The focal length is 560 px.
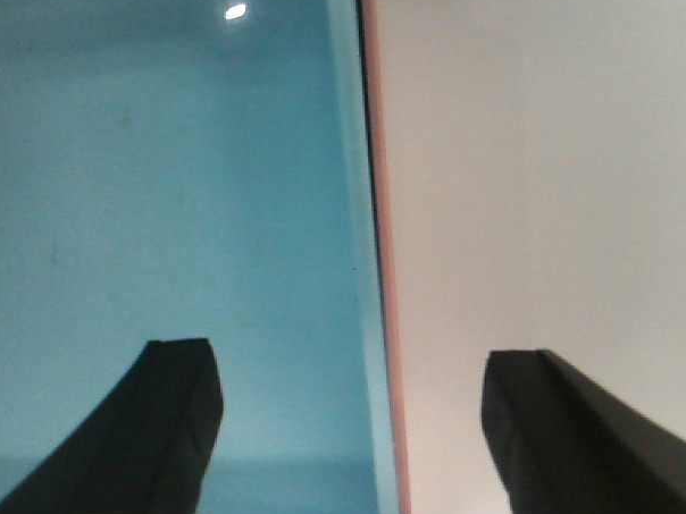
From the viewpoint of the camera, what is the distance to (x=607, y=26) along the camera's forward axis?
0.765 ft

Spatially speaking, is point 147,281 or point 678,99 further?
point 147,281

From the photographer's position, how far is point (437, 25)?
0.803ft

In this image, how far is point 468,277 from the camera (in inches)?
10.07

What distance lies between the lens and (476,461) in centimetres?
26.4

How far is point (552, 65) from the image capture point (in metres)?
0.239

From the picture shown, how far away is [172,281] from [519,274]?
0.162 metres

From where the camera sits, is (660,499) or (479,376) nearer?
(660,499)

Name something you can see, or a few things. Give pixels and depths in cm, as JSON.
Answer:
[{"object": "sky-blue bin", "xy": [149, 153], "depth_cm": 26.0}]

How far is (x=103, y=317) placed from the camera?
27.7 centimetres

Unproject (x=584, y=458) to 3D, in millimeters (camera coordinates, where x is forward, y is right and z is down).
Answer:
(84, 36, 30)

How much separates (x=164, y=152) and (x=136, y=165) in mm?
15

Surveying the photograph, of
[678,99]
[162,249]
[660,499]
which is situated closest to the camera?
[660,499]

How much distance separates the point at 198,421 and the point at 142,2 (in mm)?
212

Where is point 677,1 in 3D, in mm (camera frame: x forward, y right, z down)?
(228, 137, -105)

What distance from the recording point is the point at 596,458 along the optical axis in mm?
83

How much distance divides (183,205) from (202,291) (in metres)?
0.042

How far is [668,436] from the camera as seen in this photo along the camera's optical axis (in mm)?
82
